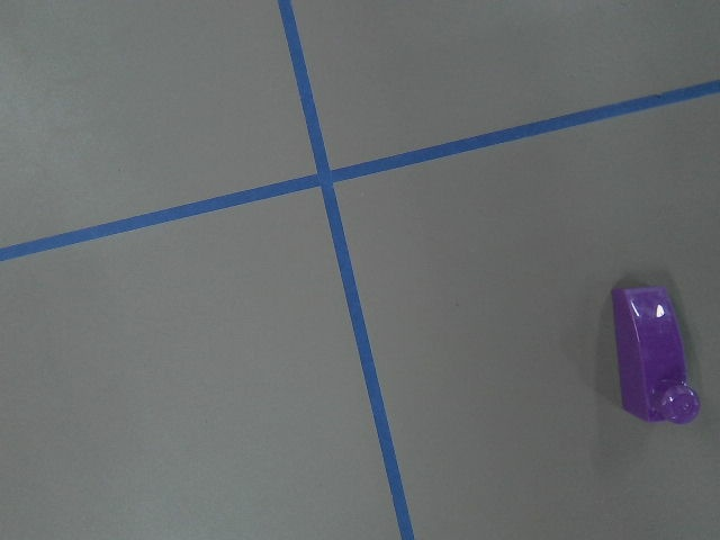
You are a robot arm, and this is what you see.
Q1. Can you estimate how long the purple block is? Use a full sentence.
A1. The longest measurement of the purple block is around 9.4 cm.

